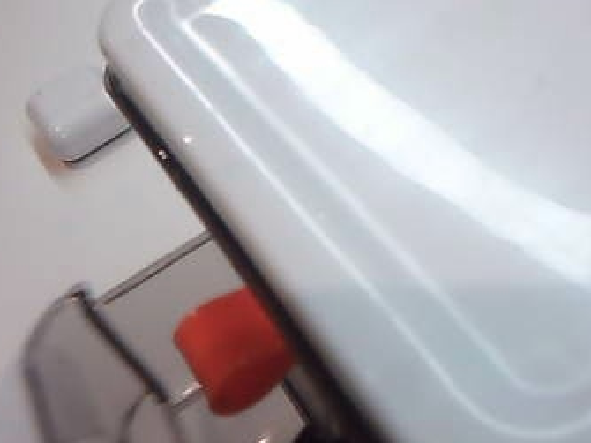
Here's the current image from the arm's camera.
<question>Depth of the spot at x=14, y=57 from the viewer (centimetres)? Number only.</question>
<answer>50.6</answer>
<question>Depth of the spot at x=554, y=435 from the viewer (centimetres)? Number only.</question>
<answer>7.5</answer>
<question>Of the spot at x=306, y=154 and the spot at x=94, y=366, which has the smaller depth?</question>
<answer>spot at x=306, y=154</answer>
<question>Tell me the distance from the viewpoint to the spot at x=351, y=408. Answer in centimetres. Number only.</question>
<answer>8.7</answer>
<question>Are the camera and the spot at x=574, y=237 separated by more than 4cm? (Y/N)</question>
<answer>Y</answer>
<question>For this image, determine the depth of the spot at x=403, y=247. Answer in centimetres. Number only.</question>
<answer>9.5</answer>
